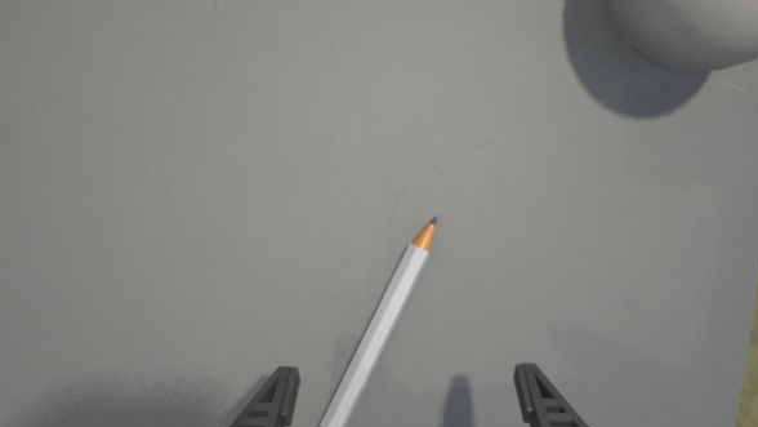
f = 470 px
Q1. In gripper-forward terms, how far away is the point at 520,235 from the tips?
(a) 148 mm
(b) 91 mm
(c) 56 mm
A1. c

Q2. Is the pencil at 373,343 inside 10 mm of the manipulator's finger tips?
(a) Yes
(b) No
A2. b

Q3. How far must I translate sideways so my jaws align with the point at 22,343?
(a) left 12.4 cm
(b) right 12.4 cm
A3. a

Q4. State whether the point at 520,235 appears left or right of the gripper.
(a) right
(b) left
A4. a

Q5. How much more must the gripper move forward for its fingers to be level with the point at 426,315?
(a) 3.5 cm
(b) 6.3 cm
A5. a

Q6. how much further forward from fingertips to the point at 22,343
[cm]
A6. 1.4 cm.

